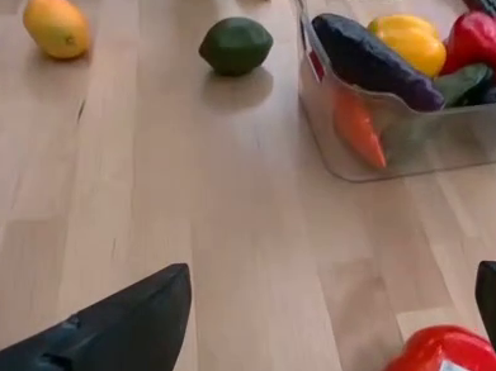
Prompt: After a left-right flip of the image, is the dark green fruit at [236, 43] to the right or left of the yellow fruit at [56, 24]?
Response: left

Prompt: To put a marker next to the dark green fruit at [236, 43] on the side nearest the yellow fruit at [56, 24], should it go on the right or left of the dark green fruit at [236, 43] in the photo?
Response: left

